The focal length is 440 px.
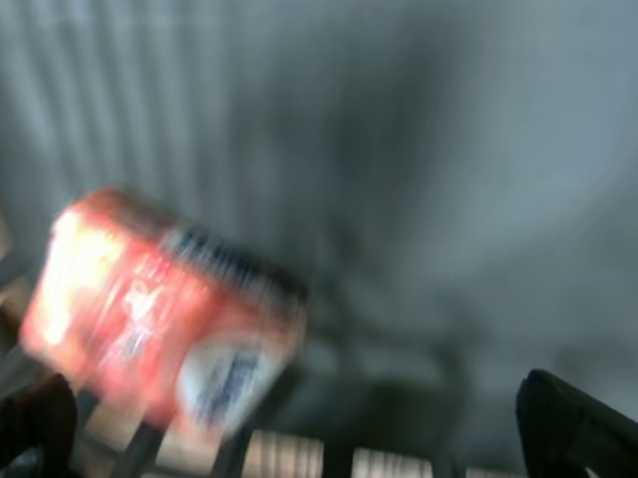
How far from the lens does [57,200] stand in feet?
0.442

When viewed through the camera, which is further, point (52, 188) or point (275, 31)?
point (52, 188)

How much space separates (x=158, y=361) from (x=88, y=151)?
0.065m

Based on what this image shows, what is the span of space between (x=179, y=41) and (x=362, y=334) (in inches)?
3.85

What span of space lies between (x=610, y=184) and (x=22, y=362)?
0.173 m

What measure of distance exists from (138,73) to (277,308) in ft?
0.243

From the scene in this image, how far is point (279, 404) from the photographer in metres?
0.148

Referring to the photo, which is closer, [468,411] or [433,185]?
[433,185]

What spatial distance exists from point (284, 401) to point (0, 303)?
9.5cm

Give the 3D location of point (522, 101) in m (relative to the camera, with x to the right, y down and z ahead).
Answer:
(0.045, -0.031, 0.100)

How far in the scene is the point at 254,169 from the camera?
12.1 cm

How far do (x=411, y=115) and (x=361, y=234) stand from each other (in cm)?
3.5

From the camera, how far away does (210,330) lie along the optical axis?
0.117 meters

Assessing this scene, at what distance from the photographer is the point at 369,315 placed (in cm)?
13.4

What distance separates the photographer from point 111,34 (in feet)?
0.362

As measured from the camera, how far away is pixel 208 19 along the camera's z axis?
0.345 ft

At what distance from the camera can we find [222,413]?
125 mm

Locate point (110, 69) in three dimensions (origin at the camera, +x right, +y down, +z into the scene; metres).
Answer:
(-0.056, -0.046, 0.115)

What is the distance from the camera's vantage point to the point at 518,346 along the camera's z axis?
12.9 cm

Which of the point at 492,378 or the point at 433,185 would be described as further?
the point at 492,378

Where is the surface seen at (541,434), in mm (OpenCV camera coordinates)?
(43, 38, 86)
